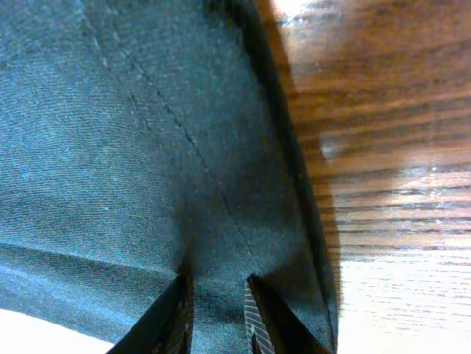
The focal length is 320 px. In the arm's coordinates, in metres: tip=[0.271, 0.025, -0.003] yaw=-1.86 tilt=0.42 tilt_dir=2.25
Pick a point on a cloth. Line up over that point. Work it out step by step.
Cloth: at (105, 161)
Going straight down, the gripper lands at: (219, 287)
Error right in the image ≈ -0.030 m
Error up in the image ≈ 0.040 m
Image right, in the arm's axes = (cos(yaw), sin(yaw)) = (cos(-1.86), sin(-1.86)) = (-0.285, -0.958)
Image up, in the arm's axes = (-sin(yaw), cos(yaw)) = (0.958, -0.285)
Move = error right × image right + error up × image up = -0.030 × (-0.285, -0.958) + 0.040 × (0.958, -0.285) = (0.047, 0.017) m
Target = tip + move = (0.271, 0.025) + (0.047, 0.017) = (0.318, 0.042) m
Distance to move = √(0.047² + 0.017²) = 0.050 m
Lined up before the move (within 0.02 m)? 0.050 ≥ 0.02, so no
